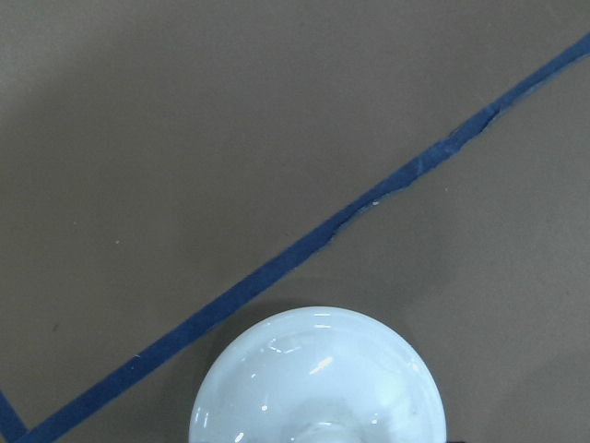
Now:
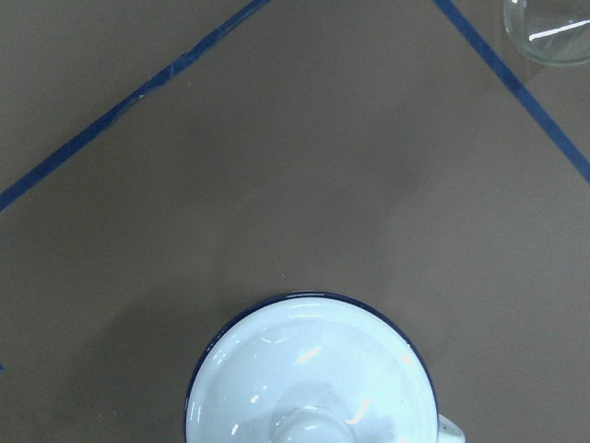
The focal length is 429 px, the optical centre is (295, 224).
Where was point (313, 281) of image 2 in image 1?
out of view
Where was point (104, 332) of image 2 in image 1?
out of view
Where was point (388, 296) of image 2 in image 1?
out of view
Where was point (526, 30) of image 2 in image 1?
out of view
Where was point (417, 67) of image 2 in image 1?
out of view
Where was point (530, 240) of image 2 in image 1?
out of view
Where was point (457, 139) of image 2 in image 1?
out of view
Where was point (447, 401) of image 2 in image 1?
out of view
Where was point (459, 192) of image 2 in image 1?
out of view
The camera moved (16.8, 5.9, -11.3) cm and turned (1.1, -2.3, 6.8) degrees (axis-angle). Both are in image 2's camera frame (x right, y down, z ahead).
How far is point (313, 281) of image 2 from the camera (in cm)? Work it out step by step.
Match in image 1: out of view, so can't triangulate
Estimated depth ≈ 29.7 cm
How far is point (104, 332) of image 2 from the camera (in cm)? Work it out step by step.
Match in image 1: out of view, so can't triangulate
Estimated depth ≈ 29.4 cm
